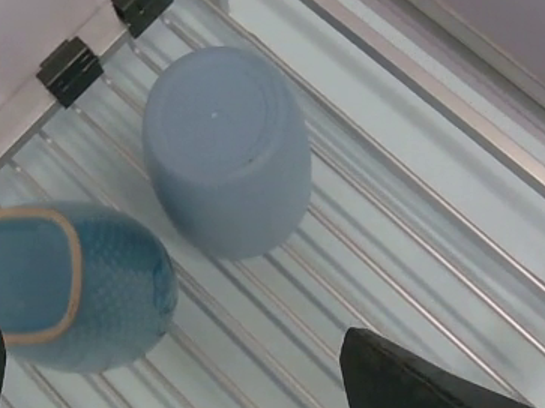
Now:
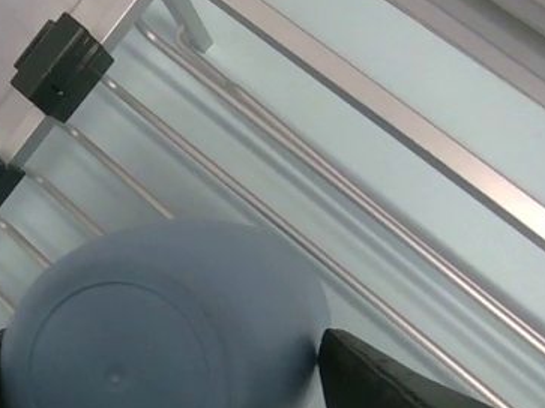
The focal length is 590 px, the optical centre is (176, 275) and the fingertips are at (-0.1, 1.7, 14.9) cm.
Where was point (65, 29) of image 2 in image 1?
out of view
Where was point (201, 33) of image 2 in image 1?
[225, 2]
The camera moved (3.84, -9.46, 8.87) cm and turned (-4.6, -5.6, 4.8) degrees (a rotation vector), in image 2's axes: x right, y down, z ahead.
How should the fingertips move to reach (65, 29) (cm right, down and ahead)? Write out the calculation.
Match in image 1: out of view, so can't triangulate
Depth by eye ≈ 18.8 cm
Right of the camera = (x - centre x) · depth / focal length = (65 - 176) · 18.8 / 590 = -3.5 cm
Down from the camera = (y - centre y) · depth / focal length = (29 - 275) · 18.8 / 590 = -7.8 cm
Offset = (right, down, depth) - fingertips = (-3.5, -7.8, 18.8) - (-0.1, 1.7, 14.9) = (-3.4, -9.5, 3.9) cm
If I closed now, would that point be between the fingertips? no
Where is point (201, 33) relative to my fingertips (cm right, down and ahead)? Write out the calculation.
Match in image 1: (225, 2)
Lens distortion: small
With the camera's turn undone = (225, 2) rotated by (4.6, 5.6, -4.8) degrees = (261, -67)
Disparity in y = -67 - 33 = -100 px
Pixels from centre = -67 - 275 = -342 px
Depth = (focal length · move down - pixels from centre · move ahead) / disparity = (590 · (-9.46) - (-342) · 8.87) / (-100) = (-5581.4 - (-3033.54)) / (-100) = -2547.86 / (-100) = 25.5 cm
Right of the camera = (x - centre x) · depth / focal length = (201 - 176) · 25.5 / 590 = 1.1 cm
Down from the camera = (y - centre y) · depth / focal length = (33 - 275) · 25.5 / 590 = -10.5 cm
Offset = (right, down, depth) - fingertips = (1.1, -10.5, 25.5) - (-0.1, 1.7, 14.9) = (1.2, -12.2, 10.6) cm
If I closed now, would that point be between the fingertips? no
